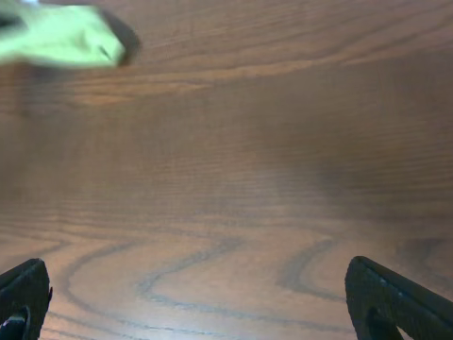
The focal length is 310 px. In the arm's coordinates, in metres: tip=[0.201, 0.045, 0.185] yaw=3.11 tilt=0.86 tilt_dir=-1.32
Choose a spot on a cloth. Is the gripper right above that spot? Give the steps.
Cloth: pixel (59, 46)
Spot straight below the gripper: (262, 290)
Error right in the picture ≈ -0.216 m
Error up in the picture ≈ 0.277 m
Picture right, in the arm's axes = (cos(yaw), sin(yaw)) = (cos(3.11), sin(3.11)) = (-1.000, 0.032)
Picture up, in the arm's axes = (-sin(yaw), cos(yaw)) = (-0.032, -1.000)
Move = error right · picture right + error up · picture up = -0.216 · (-1.000, 0.032) + 0.277 · (-0.032, -1.000) = (0.207, -0.284) m
Goal = tip + move = (0.201, 0.045) + (0.207, -0.284) = (0.408, -0.239) m
Distance to move = √(0.207² + (-0.284)²) = 0.351 m
Lined up (within 0.02 m)? 0.351 ≥ 0.02, so no
